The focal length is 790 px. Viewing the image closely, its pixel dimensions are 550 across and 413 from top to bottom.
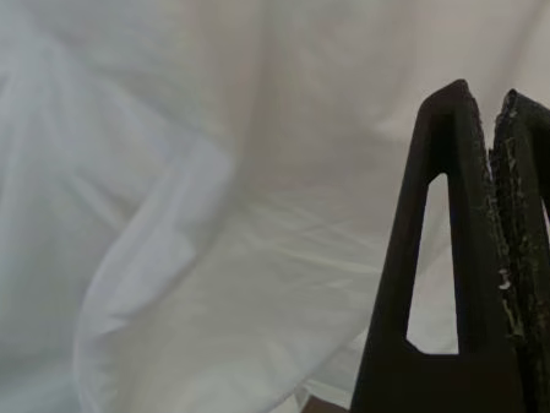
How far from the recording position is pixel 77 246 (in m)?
0.428

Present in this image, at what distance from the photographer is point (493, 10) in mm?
271

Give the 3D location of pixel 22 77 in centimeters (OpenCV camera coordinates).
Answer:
(-11.3, -6.0, 38.8)

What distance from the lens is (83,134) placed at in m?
0.385

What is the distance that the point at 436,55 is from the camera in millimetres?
273

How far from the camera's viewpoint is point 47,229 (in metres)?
0.426

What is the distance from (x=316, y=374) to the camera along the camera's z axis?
0.380 meters

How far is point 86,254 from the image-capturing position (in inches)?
16.92

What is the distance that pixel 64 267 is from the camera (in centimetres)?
44.0

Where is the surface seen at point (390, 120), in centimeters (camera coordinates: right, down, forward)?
(4.2, -3.1, 28.1)

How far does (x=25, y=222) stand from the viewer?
42.4cm
